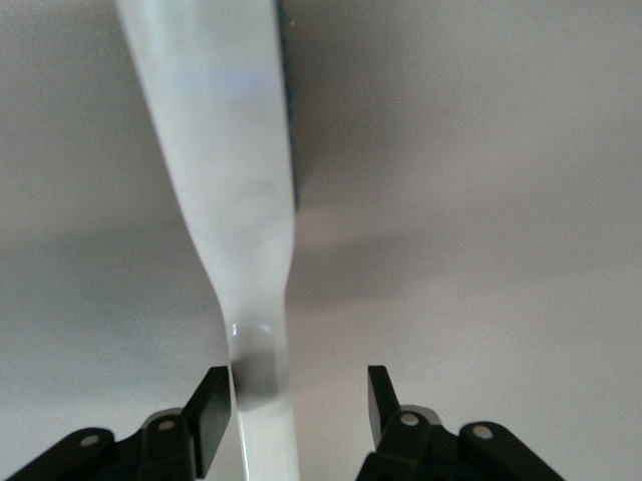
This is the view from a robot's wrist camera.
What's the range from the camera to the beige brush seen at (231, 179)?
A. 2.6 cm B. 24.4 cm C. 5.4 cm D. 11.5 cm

D.

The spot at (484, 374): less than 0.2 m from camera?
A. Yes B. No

B.

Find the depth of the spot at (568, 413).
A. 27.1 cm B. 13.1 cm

A.

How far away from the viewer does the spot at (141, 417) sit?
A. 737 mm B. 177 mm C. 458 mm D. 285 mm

D.

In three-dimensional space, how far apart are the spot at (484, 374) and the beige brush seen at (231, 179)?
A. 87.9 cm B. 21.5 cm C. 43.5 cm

B.

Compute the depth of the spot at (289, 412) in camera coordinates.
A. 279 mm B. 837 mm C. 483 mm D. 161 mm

D.

